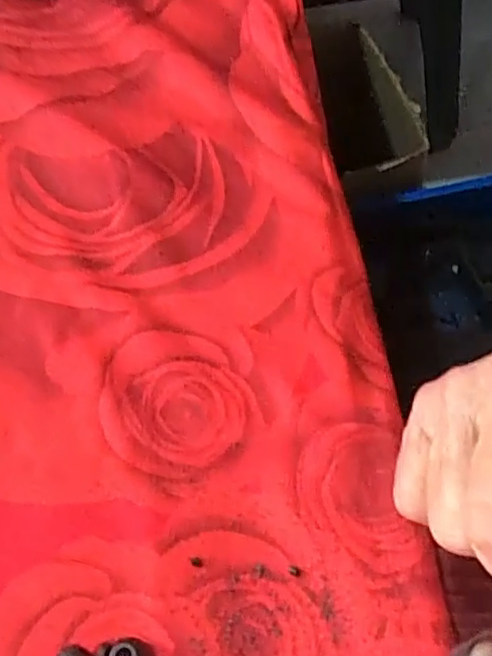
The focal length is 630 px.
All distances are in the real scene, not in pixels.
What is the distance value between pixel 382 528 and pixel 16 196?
0.266m

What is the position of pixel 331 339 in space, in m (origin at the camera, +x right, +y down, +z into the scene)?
(0.041, 0.005, 0.302)

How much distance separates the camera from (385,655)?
0.237 m

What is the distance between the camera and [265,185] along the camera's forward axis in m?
0.354

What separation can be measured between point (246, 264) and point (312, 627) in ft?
0.565

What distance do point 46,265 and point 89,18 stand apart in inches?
7.79

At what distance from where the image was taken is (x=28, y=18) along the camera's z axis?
441 millimetres

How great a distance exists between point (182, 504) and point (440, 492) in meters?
0.127

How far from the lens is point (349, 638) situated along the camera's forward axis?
0.243 meters

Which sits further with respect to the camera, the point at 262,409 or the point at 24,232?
the point at 24,232

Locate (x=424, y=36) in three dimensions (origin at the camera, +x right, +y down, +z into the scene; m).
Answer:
(0.253, -0.412, 0.897)

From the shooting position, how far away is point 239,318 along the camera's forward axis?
312 mm

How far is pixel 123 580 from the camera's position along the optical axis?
26.4cm

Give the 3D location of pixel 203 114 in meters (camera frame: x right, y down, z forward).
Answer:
(-0.025, -0.127, 0.378)

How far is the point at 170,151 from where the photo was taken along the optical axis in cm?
36.6

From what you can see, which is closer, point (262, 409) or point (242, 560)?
point (242, 560)

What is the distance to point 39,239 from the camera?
0.347m

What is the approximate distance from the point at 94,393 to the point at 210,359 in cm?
5.7

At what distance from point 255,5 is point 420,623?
1.237 feet

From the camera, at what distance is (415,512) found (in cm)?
20.0

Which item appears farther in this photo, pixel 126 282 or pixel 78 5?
pixel 78 5

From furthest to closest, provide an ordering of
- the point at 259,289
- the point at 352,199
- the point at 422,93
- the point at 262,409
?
the point at 422,93 > the point at 352,199 > the point at 259,289 > the point at 262,409

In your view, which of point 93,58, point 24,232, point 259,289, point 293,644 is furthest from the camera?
point 93,58
